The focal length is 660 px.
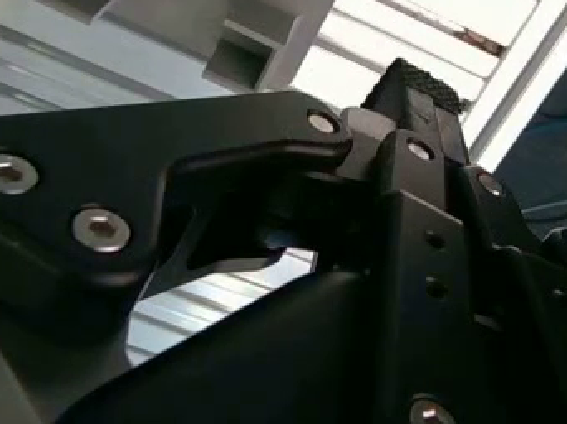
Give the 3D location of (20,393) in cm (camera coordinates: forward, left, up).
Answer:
(7.1, 2.6, -1.8)

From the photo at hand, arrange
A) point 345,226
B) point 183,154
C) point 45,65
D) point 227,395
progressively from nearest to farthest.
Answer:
point 227,395, point 183,154, point 345,226, point 45,65

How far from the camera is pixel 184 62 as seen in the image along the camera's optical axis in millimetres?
394

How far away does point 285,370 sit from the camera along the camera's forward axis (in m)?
0.075

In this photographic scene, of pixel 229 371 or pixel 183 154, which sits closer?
pixel 229 371

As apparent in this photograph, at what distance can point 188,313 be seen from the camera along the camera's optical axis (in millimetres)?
525

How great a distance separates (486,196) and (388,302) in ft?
0.167

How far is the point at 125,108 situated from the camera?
9.7 cm

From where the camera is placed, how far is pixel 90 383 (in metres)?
0.075

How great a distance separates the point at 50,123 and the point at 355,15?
29.6 cm

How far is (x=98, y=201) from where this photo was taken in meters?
0.081

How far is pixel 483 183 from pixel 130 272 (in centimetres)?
7.6

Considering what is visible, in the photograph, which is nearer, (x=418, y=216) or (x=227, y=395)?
(x=227, y=395)

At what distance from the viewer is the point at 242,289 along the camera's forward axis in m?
0.502

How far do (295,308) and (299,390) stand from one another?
1.2 cm

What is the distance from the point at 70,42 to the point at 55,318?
0.357m

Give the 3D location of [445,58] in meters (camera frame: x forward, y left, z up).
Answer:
(0.367, -0.094, 0.089)

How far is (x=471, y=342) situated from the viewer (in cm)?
7.9

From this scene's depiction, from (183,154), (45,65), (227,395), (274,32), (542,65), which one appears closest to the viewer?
(227,395)

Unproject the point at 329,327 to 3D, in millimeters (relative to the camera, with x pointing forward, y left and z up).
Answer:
(83, -6, -14)

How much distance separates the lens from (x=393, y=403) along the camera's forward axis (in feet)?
0.217

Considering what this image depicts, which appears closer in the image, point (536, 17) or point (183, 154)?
point (183, 154)

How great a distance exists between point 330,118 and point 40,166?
0.180 ft
